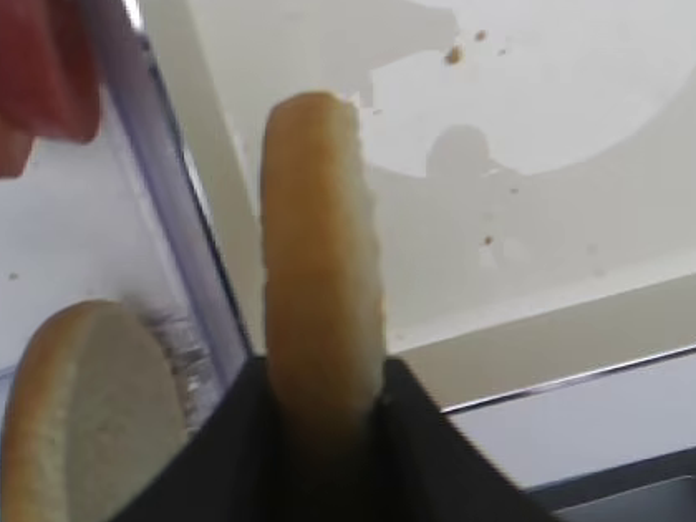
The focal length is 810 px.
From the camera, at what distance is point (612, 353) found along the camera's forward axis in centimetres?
24.4

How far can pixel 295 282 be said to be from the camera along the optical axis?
0.333ft

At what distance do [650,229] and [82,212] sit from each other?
6.67 inches

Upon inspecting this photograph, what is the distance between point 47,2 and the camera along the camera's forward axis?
0.513 feet

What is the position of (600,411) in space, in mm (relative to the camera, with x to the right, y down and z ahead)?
(85, 51, 281)

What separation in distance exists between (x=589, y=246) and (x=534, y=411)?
6.3 centimetres

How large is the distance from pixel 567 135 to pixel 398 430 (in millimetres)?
160

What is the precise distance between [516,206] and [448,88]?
0.042m

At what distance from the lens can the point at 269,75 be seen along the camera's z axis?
219 millimetres

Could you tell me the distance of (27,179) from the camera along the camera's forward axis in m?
0.229

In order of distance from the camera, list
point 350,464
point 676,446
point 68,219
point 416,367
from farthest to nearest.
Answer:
point 676,446 > point 416,367 > point 68,219 > point 350,464

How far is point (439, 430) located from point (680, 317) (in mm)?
176

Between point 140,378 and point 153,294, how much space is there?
0.103ft

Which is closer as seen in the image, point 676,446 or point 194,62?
point 194,62

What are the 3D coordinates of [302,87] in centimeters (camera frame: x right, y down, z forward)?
(-1.3, -4.8, 22.1)

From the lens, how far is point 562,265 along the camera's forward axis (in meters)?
0.253

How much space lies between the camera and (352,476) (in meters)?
0.105

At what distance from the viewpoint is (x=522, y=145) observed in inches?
9.20

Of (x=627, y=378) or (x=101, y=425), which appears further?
(x=627, y=378)

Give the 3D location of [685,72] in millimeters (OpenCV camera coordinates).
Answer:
(93, -52, 228)

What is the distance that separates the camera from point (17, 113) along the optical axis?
6.71 inches

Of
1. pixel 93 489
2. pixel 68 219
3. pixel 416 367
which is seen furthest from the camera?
pixel 416 367

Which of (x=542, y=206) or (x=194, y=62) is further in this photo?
(x=542, y=206)
